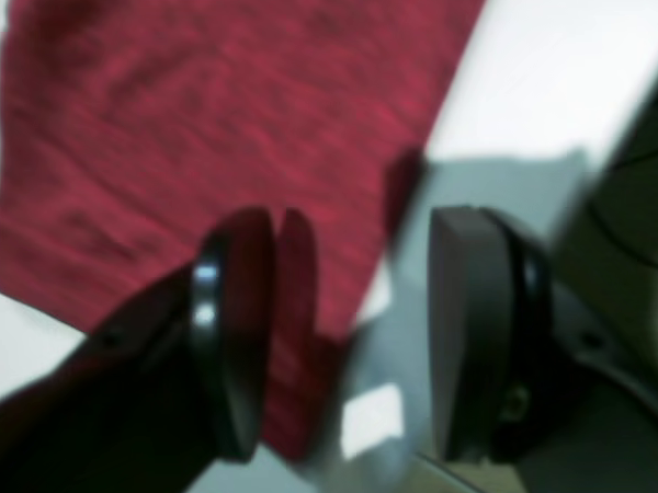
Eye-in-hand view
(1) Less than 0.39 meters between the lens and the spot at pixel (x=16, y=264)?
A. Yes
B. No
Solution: A.
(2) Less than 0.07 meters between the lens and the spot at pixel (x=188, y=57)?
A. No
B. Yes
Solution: A.
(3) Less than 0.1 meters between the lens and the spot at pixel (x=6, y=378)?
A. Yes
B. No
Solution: B.
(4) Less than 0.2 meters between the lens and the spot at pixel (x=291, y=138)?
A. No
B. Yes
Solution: B.
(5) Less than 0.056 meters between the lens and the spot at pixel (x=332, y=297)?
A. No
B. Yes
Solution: A.
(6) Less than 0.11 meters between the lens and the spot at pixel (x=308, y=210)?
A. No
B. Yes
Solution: A.
